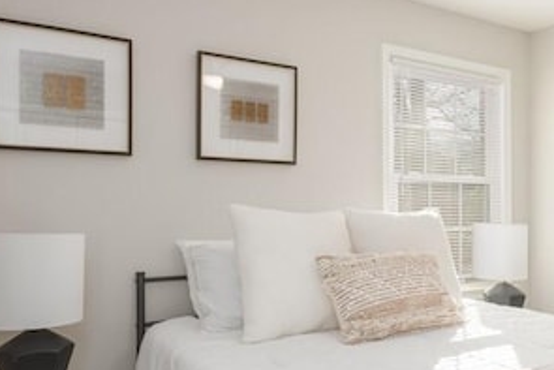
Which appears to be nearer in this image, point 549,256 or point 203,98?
point 203,98

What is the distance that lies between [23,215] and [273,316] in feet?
3.57

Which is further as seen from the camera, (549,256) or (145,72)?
(549,256)

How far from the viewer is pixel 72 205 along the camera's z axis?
8.43ft

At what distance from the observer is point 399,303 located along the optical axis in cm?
226

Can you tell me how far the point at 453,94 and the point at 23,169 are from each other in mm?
2546

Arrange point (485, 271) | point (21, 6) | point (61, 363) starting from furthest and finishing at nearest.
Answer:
point (485, 271), point (21, 6), point (61, 363)

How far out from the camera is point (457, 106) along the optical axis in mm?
3714

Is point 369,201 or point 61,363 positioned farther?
point 369,201

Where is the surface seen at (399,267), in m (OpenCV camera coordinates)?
(0.53, 0.36, 2.39)

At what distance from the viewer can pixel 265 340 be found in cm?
222

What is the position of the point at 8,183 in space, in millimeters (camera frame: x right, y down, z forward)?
(-1041, -2, 2473)

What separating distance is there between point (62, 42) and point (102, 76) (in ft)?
0.63

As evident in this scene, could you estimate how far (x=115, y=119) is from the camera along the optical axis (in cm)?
265

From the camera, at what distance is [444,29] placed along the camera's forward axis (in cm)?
360

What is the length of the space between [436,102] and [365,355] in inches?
84.5

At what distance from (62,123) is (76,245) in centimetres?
65

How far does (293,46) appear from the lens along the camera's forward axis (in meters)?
3.08

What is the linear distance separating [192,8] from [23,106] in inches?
34.6

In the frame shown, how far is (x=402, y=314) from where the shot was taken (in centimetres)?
224

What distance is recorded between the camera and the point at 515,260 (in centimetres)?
319

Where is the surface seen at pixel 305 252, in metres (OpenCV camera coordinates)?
(0.13, 0.29, 2.42)

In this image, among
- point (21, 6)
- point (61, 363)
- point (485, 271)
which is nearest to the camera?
point (61, 363)
